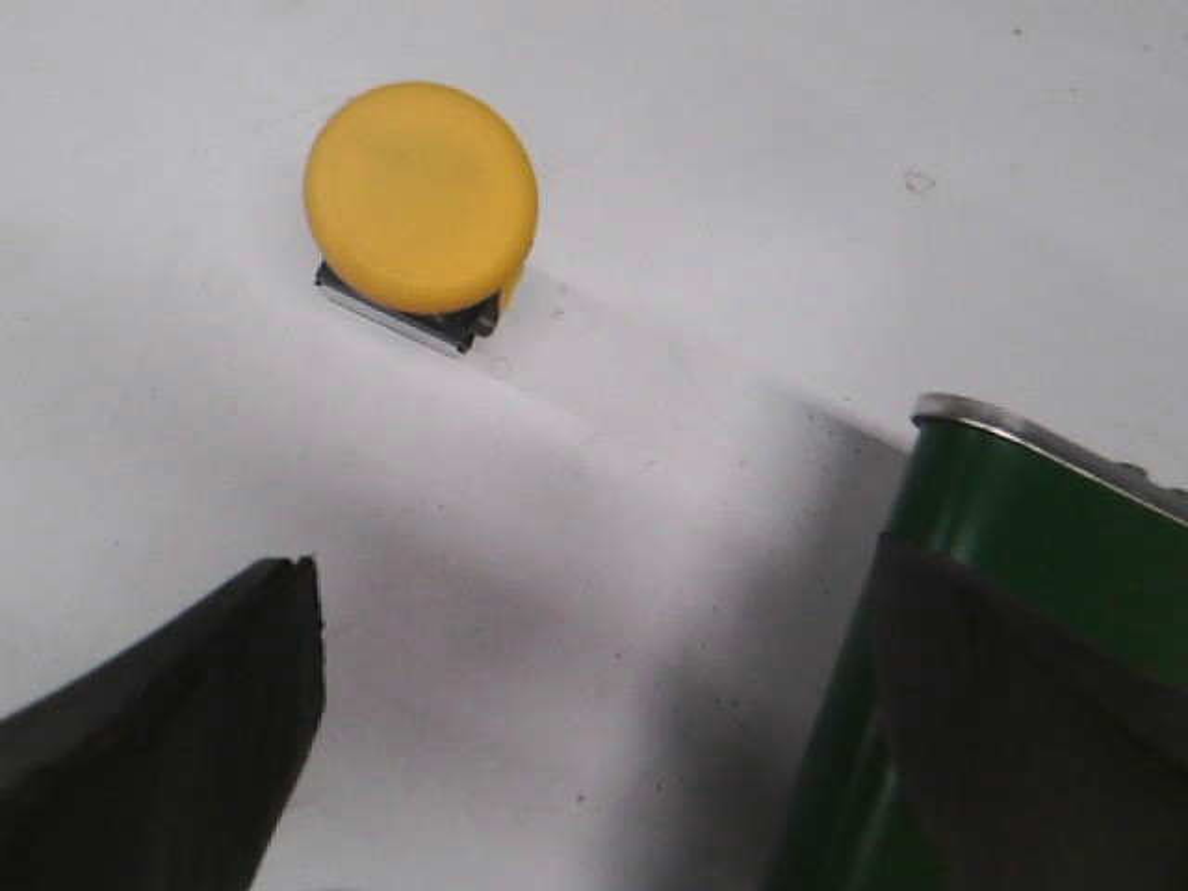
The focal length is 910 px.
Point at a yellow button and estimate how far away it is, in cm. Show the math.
Position in the image: (418, 175)
Opposite edges: (305, 198), (537, 198)
Span in the image = 537 - 305 = 232 px
Physical span ≈ 3.8 cm
Depth = focal length * physical span / span in the image = 910 * 3.8 / 232 = 14.9 cm
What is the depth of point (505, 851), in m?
0.22
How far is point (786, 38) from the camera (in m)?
0.25
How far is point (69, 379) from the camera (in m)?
0.21
